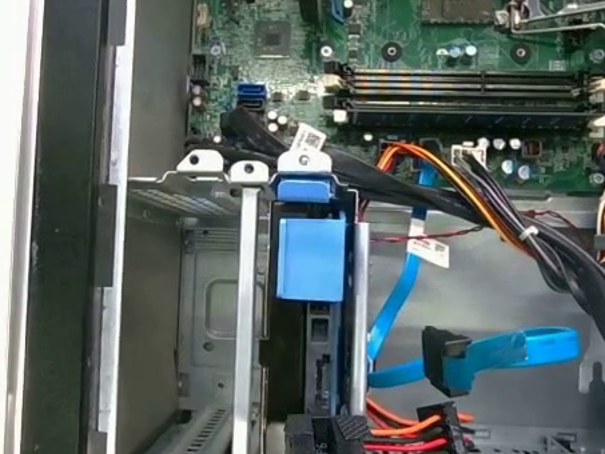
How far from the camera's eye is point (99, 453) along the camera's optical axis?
0.16 m

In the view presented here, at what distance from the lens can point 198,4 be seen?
321 millimetres

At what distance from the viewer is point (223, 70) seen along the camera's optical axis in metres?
0.32

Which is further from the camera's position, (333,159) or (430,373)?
(333,159)

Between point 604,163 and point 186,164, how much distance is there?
0.806 feet

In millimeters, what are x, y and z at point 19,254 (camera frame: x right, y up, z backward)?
(-184, -18, -337)

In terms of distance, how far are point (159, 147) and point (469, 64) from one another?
0.18m

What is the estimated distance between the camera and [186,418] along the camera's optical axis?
31.7 cm

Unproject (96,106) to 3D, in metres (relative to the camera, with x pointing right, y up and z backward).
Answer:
(-0.063, 0.037, -0.160)

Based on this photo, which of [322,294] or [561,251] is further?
[561,251]

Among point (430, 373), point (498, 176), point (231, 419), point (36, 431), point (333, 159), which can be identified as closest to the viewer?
point (36, 431)

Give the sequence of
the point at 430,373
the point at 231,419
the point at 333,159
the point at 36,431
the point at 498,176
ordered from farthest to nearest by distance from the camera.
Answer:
1. the point at 498,176
2. the point at 231,419
3. the point at 333,159
4. the point at 430,373
5. the point at 36,431

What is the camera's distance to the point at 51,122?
0.522 feet

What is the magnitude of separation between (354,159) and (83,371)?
145 millimetres

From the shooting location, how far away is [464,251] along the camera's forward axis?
1.068 ft

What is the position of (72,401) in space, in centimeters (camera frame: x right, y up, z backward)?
(-6.8, -5.2, -15.4)

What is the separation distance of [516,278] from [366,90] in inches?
5.70

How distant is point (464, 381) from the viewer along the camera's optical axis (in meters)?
0.19

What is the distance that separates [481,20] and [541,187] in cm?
10.3

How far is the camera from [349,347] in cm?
18.0

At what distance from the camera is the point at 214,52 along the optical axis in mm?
319

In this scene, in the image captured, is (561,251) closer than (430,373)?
No

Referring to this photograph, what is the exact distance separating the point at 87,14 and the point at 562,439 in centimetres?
32.4
